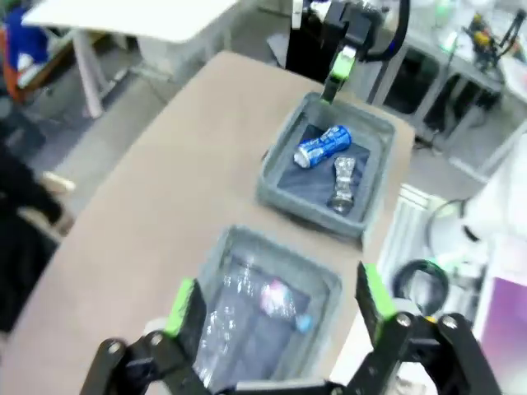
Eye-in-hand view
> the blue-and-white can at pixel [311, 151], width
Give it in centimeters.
4.7
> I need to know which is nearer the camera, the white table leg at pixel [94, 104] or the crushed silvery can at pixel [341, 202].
crushed silvery can
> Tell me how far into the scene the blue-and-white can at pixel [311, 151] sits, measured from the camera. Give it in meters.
0.605
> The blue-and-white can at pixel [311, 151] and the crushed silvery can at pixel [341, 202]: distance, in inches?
4.7
